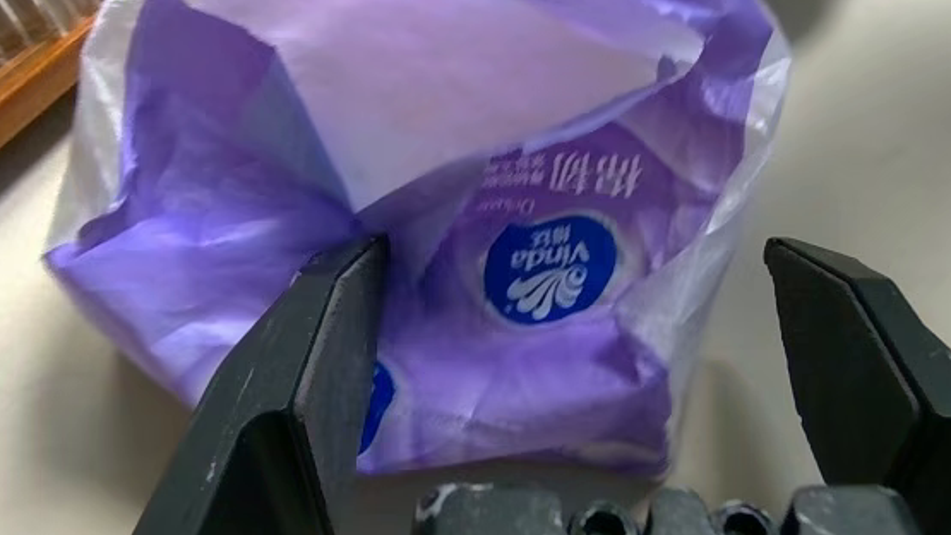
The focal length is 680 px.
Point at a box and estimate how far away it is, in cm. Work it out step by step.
Position in the image: (448, 206)
Edge pixels: (81, 95), (729, 259)
Span in pixels = √((729 − 81)² + (259 − 95)²) = 668 px
Physical span ≈ 11.1 cm
Distance = focal length × physical span ÷ span in pixels = 680 × 11.1 ÷ 668 = 11.3 cm
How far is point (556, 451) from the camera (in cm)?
10.0
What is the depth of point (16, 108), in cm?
16.6
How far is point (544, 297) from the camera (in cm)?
11.2
